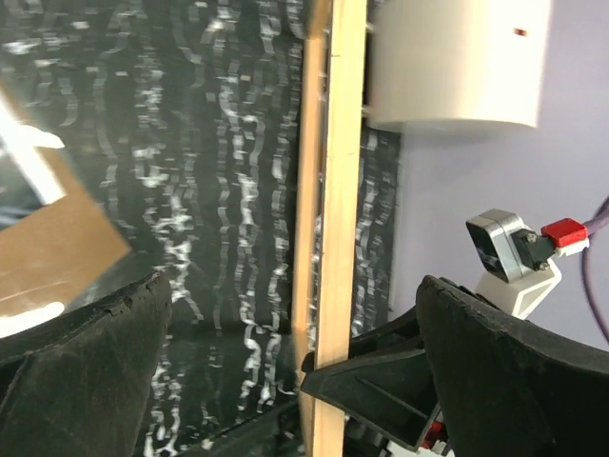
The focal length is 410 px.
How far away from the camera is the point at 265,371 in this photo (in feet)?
1.886

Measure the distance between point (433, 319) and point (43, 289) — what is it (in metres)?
0.339

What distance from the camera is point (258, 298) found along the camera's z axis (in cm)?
54.9

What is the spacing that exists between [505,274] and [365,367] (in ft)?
0.353

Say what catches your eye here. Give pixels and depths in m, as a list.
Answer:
- frame rail (336, 181): 0.259 m

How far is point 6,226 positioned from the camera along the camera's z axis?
31.7 cm

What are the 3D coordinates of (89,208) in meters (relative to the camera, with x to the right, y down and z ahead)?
(-0.195, -0.019, 0.370)

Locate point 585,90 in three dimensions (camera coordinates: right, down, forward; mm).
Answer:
(451, -220, 659)

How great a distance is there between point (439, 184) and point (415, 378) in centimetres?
62.4

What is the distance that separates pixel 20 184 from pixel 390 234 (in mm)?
629

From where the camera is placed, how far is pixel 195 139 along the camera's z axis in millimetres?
450

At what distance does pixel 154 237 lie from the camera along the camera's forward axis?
1.389ft

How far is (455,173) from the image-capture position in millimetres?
798

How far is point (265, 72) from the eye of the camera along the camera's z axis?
20.37 inches

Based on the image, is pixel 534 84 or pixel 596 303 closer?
pixel 534 84

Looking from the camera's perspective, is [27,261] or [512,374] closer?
[512,374]

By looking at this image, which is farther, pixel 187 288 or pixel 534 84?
pixel 534 84

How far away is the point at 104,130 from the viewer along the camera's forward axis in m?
0.373
